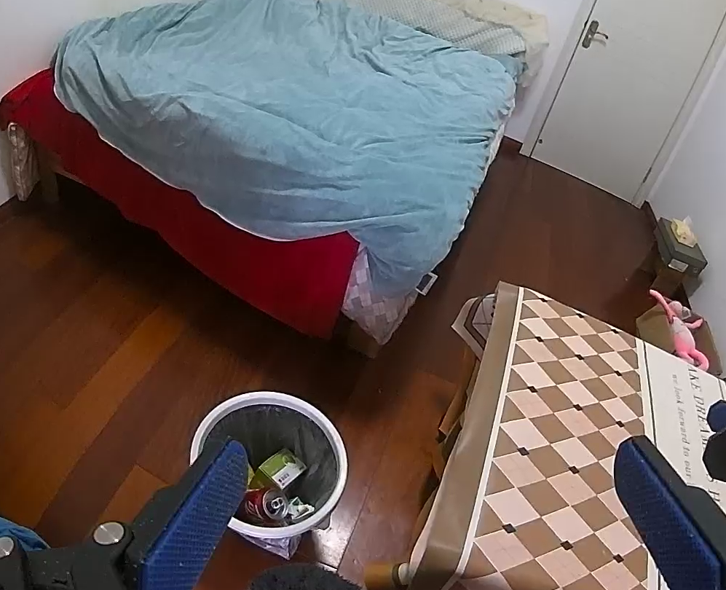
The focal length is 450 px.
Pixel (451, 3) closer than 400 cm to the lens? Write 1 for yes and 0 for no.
1
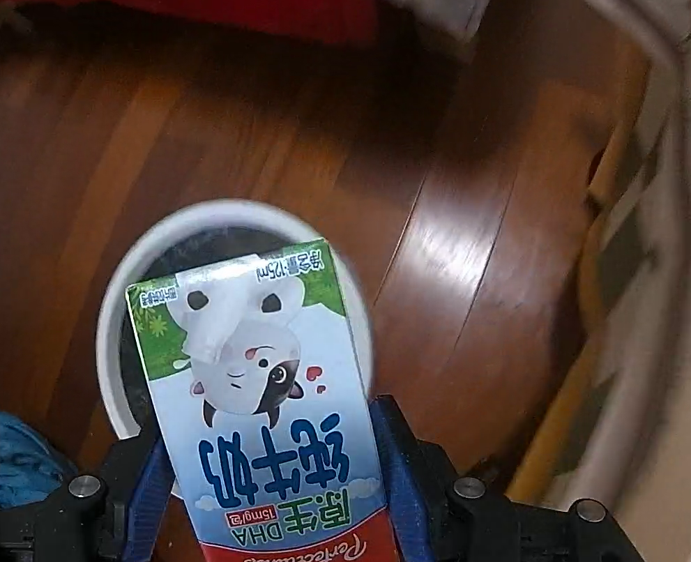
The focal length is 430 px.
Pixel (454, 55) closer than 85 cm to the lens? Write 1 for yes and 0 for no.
1
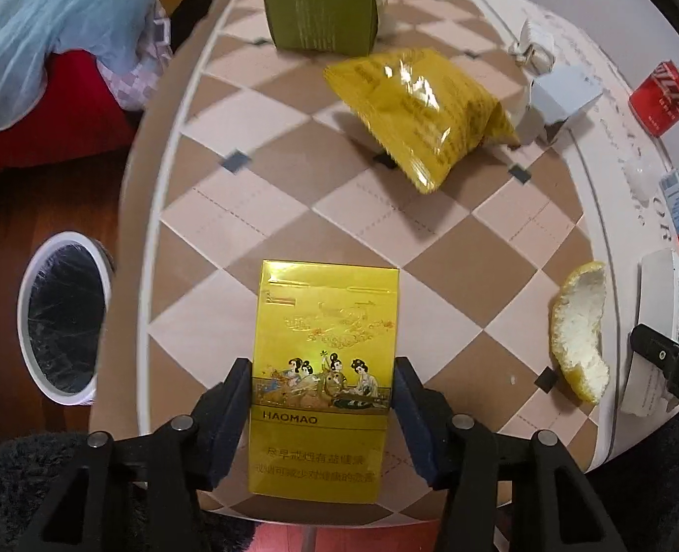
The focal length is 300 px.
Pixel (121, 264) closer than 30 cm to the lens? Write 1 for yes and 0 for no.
1
